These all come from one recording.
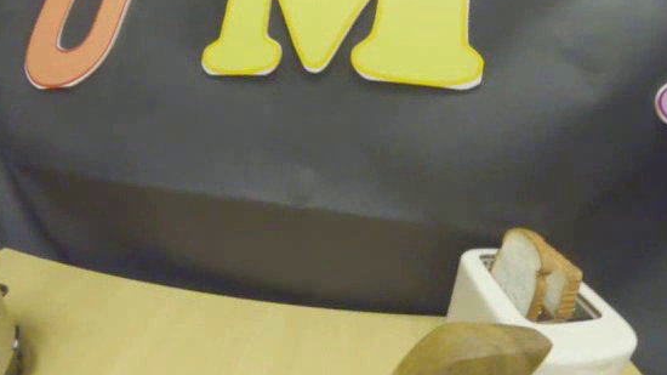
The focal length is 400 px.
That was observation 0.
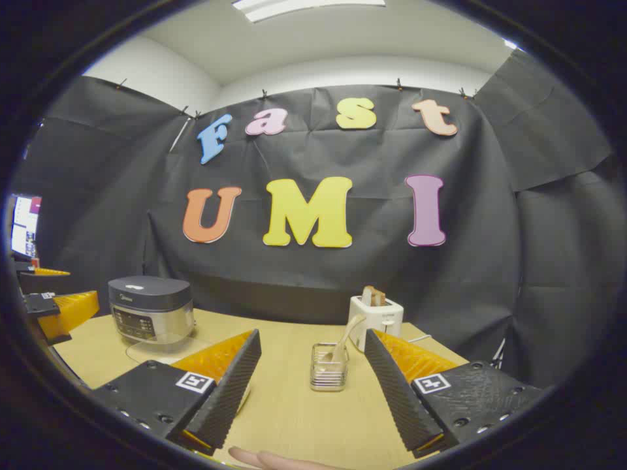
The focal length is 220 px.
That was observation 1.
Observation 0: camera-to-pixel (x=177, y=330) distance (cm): 45.6
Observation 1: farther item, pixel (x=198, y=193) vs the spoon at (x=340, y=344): pixel (x=198, y=193)
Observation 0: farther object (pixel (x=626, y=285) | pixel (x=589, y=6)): pixel (x=626, y=285)
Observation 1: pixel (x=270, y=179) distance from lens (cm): 88.7
